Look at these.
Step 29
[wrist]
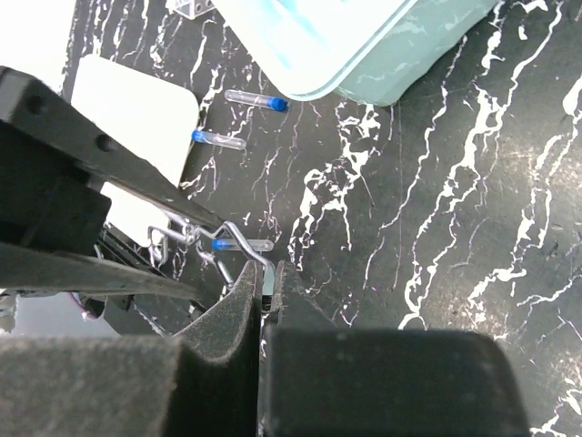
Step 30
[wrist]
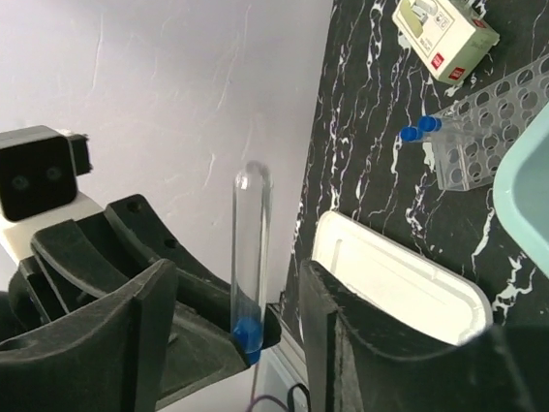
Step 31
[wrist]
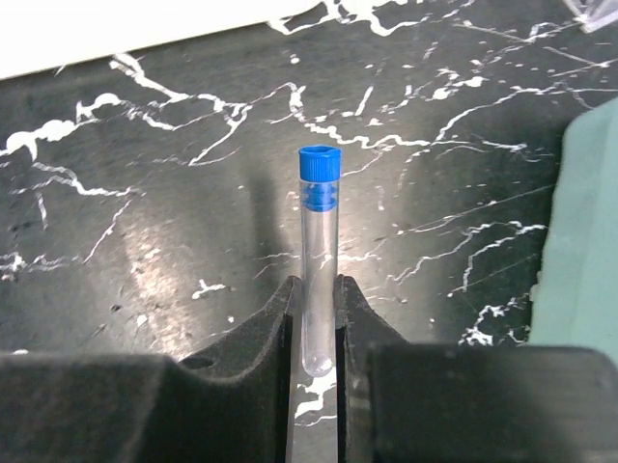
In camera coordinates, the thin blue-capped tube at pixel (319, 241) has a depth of 5.5 in.
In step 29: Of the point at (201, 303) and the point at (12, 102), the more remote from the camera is the point at (201, 303).
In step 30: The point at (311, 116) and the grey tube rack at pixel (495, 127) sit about 15.0 in from each other.
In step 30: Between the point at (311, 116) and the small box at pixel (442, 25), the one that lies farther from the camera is the point at (311, 116).
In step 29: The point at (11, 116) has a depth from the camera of 6.1 in.
